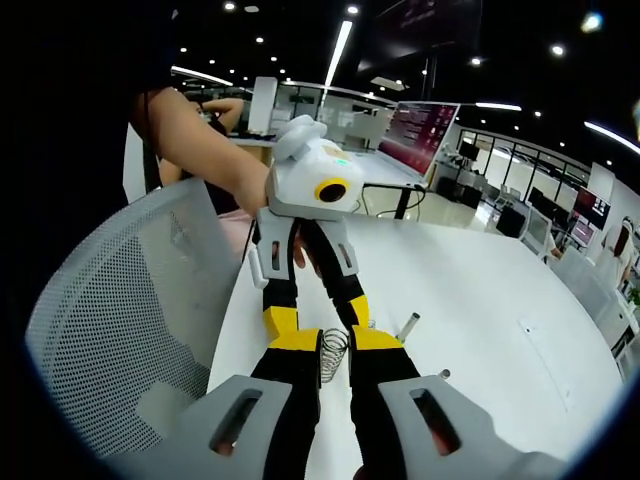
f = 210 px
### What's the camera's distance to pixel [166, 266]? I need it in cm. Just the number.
19.5

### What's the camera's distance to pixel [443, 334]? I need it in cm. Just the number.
28.2

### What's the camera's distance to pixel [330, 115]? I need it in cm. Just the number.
523.1

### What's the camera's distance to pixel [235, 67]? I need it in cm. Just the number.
406.2

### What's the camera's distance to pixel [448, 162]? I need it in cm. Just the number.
453.8

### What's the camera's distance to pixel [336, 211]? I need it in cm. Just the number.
19.2

